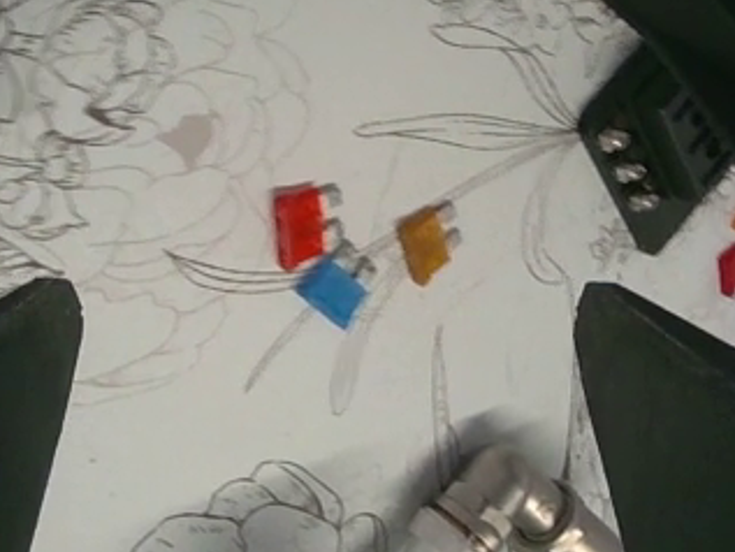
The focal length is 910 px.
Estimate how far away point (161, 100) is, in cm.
19.7
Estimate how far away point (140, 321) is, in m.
0.21
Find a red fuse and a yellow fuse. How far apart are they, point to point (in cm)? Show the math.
Red fuse: at (302, 230), depth ≈ 22.6 cm
Yellow fuse: at (427, 237), depth ≈ 25.2 cm
Offset across the image ≈ 3.4 cm
Depth offset = 25.2 - 22.6 = 2.6 cm
Total distance = √(offset across the image² + depth offset²) = √(3.4² + 2.6²) = 4.3 cm
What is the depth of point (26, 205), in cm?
18.9
